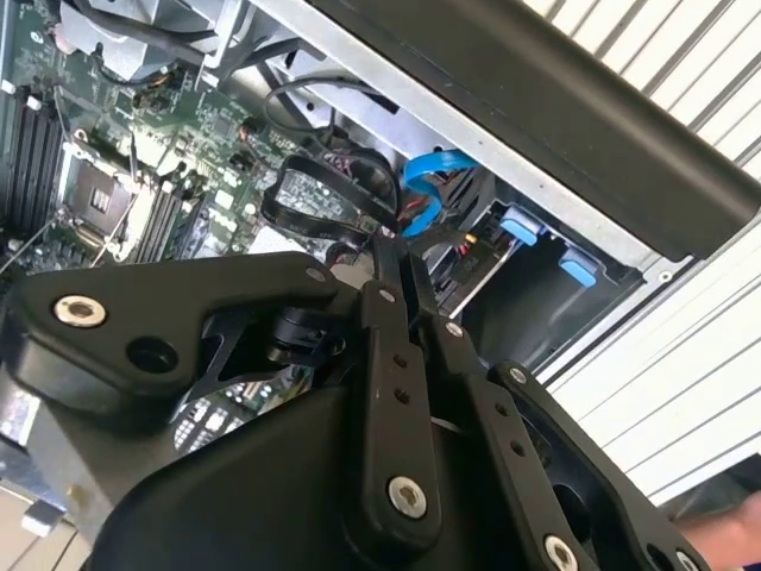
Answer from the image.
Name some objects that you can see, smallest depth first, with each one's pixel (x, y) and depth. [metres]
1. open metal computer case: [607, 211]; 0.176 m
2. blue flat cable: [415, 170]; 0.195 m
3. black flat cable: [175, 43]; 0.214 m
4. green circuit board: [178, 120]; 0.356 m

